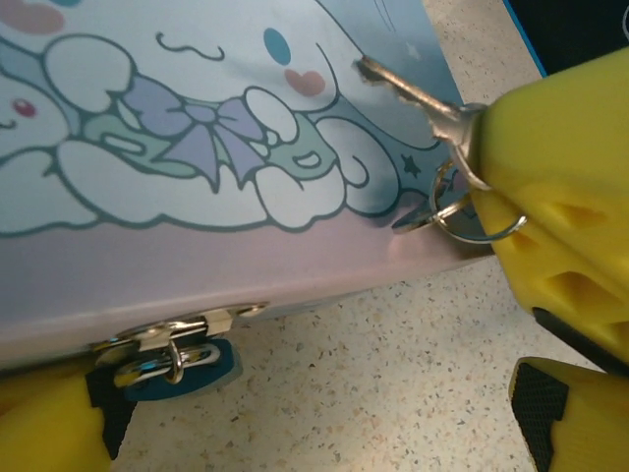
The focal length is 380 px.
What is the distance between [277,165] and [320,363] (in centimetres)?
9.9

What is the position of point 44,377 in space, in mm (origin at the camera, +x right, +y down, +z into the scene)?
(-54, 29, 76)

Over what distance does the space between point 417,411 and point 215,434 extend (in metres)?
0.087

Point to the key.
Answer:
[405, 91]

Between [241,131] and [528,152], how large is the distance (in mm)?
42

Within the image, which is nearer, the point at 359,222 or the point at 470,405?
the point at 359,222

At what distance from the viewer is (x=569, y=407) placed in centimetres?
7.3

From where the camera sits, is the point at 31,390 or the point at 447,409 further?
the point at 447,409

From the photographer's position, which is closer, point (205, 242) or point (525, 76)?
point (205, 242)

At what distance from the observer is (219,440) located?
0.365 feet

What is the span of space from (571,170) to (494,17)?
1.658ft

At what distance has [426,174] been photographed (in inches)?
3.10

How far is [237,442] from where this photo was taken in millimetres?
114

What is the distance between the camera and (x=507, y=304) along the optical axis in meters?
0.230

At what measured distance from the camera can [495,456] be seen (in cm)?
17.6

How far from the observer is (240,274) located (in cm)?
5.1

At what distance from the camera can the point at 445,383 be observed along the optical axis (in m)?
0.175

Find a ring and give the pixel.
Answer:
[462,211]

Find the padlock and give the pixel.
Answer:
[197,361]

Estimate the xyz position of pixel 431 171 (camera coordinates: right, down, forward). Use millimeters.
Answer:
(25, -14, 81)
